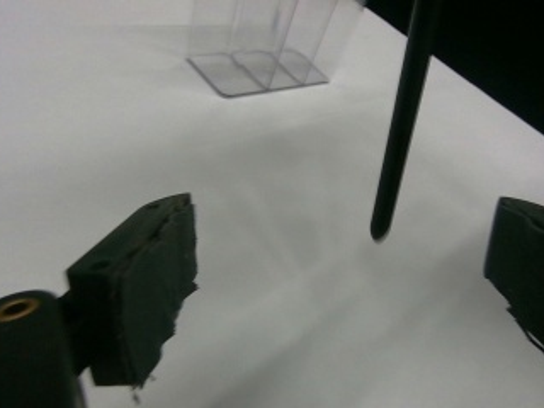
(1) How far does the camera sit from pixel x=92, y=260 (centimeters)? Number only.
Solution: 7
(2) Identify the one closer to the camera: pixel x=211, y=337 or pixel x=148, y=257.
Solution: pixel x=148, y=257
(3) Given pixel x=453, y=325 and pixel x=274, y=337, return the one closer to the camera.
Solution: pixel x=274, y=337
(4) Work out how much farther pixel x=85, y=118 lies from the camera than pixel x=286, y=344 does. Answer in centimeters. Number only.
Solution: 6
